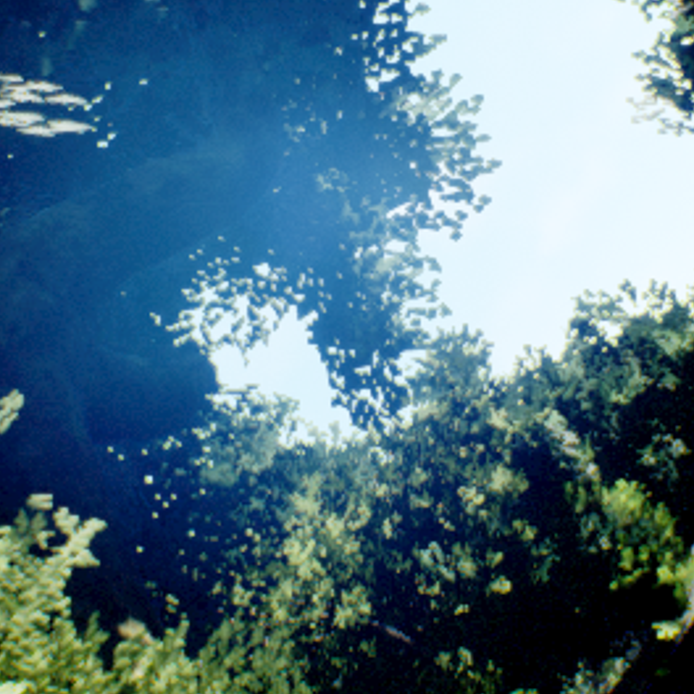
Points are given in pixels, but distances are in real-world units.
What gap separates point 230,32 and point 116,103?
11688mm

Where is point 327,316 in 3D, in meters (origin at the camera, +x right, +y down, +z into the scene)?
(-0.57, -1.09, 25.65)

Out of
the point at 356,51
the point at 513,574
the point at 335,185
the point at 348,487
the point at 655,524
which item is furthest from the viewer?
the point at 348,487

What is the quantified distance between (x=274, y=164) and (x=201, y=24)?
4379 millimetres

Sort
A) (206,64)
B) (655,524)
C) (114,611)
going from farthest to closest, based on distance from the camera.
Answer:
(655,524) > (206,64) > (114,611)

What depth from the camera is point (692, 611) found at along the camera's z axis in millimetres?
38079

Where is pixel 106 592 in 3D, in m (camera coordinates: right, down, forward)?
(-2.78, 2.73, 10.64)

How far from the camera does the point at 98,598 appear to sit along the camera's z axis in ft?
34.5

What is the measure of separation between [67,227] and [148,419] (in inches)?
164

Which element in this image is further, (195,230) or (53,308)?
(195,230)

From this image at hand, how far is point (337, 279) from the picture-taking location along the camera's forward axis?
26528 millimetres

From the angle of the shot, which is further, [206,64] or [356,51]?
[356,51]

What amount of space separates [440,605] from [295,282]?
55.9ft

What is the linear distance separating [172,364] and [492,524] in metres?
27.2

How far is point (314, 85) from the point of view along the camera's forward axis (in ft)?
81.7

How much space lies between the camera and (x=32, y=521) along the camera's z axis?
22.7 feet

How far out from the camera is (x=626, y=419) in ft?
166

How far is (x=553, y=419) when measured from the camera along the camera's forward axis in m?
44.9

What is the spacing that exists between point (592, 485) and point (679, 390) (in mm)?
11602

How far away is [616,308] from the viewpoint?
56273 mm

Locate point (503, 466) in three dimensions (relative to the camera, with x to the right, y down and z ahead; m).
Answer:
(7.69, 5.46, 42.54)

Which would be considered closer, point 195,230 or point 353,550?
point 195,230

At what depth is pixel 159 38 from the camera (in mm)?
17971
